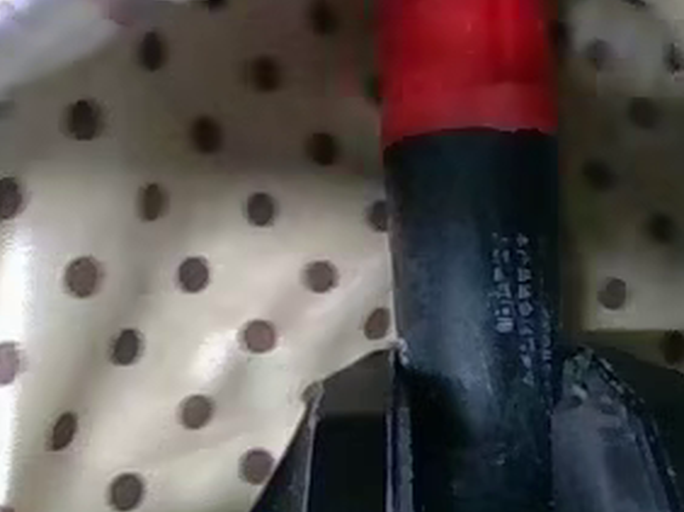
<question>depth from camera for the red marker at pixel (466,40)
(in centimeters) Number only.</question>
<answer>9.0</answer>
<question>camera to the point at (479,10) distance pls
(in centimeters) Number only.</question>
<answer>8.9</answer>
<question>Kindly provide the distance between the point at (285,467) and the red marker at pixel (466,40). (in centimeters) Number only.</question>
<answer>4.3</answer>
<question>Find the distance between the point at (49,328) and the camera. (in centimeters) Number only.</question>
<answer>9.0</answer>
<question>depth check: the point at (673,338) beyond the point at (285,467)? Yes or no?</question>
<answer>Yes.</answer>
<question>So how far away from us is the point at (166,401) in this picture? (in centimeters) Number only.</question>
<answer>9.9</answer>
